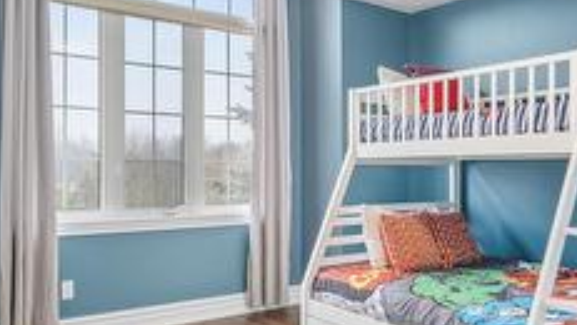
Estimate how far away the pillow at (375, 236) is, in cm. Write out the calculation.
Edges: (375, 205), (373, 265)
Physical size ~ 37.3 cm
Size in the image = sqrt((375 - 373)**2 + (265 - 205)**2) = 60 px
Focal length ~ 570 px
Depth = focal length * physical size / size in the image = 570 * 37.3 / 60 = 354.4 cm
